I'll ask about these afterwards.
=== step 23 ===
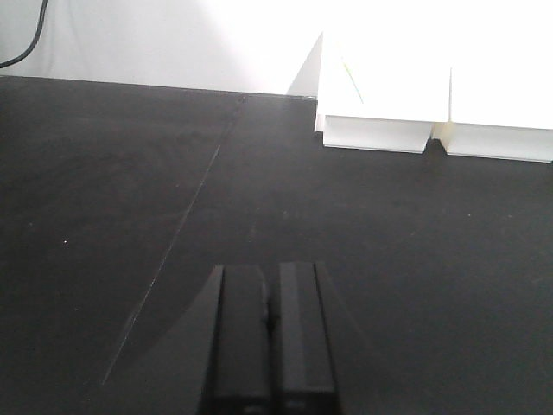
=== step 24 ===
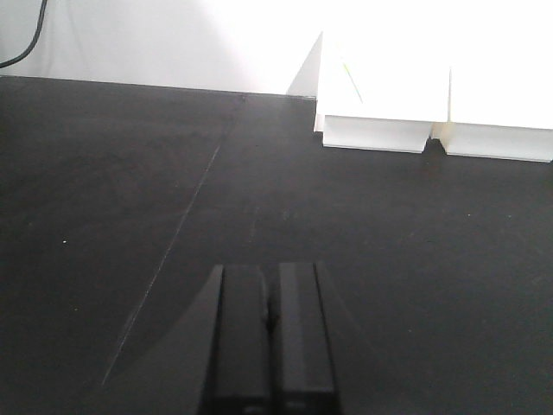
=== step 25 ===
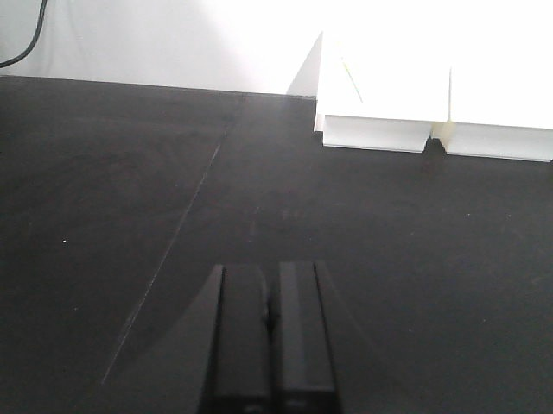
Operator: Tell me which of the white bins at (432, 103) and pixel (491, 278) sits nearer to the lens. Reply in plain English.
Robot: Of the white bins at (432, 103) and pixel (491, 278), nearest the camera position is pixel (491, 278).
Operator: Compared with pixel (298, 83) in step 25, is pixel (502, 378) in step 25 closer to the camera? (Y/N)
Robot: Y
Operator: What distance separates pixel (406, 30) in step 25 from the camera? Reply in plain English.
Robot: Pixel (406, 30) in step 25 is at a depth of 0.683 m.
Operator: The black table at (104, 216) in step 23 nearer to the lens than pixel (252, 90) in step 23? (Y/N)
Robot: Y
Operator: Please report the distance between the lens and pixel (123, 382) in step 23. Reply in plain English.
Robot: The camera depth at pixel (123, 382) in step 23 is 0.068 m.
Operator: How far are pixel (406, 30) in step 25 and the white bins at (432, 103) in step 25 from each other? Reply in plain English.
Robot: Measured point to point, pixel (406, 30) in step 25 and the white bins at (432, 103) in step 25 are 0.217 m apart.
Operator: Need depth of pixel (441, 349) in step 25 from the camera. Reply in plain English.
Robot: Along the camera's viewing axis, pixel (441, 349) in step 25 is 0.296 m out.
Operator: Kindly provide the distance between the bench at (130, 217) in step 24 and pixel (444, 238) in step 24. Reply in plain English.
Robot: Between the bench at (130, 217) in step 24 and pixel (444, 238) in step 24, the distance is 0.301 m.
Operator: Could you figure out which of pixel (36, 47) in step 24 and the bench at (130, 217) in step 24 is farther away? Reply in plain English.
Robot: Looking at pixel (36, 47) in step 24 and the bench at (130, 217) in step 24, the one further back is pixel (36, 47) in step 24.
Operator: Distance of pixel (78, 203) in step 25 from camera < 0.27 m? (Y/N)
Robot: N
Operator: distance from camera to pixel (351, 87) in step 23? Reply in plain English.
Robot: Looking through the camera, pixel (351, 87) in step 23 is about 0.569 m away.
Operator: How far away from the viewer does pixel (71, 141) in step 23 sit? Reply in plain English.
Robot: Pixel (71, 141) in step 23 lies at roughly 0.557 m from the camera.
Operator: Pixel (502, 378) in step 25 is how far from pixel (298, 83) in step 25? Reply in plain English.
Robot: The distance separating pixel (298, 83) in step 25 and pixel (502, 378) in step 25 is roughly 0.565 m.
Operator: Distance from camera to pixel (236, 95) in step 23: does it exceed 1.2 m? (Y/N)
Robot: N
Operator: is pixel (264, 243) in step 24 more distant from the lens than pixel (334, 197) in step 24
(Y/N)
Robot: N
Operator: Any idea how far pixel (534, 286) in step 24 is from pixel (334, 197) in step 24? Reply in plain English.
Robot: A string stretched from pixel (534, 286) in step 24 to pixel (334, 197) in step 24 would measure 0.195 m.
